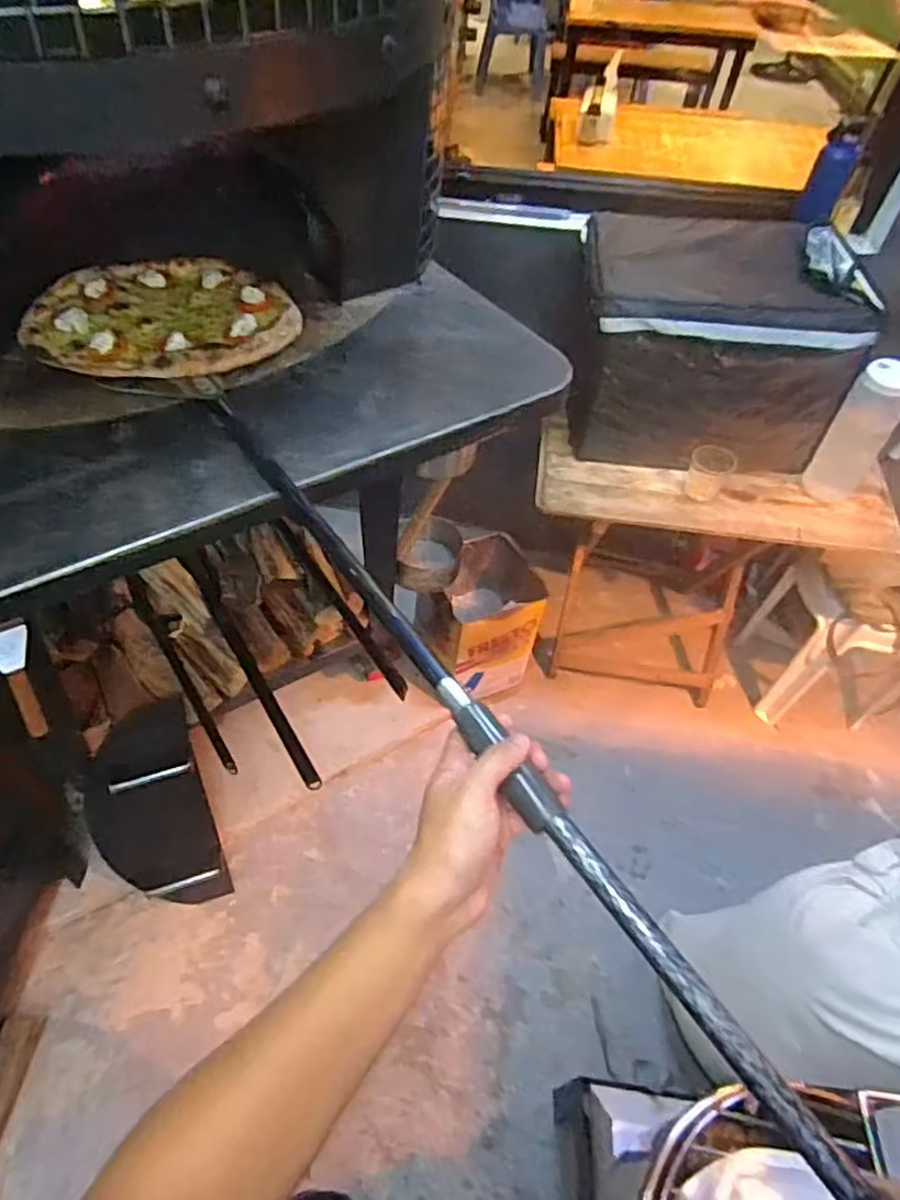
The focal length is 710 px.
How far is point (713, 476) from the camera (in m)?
1.395
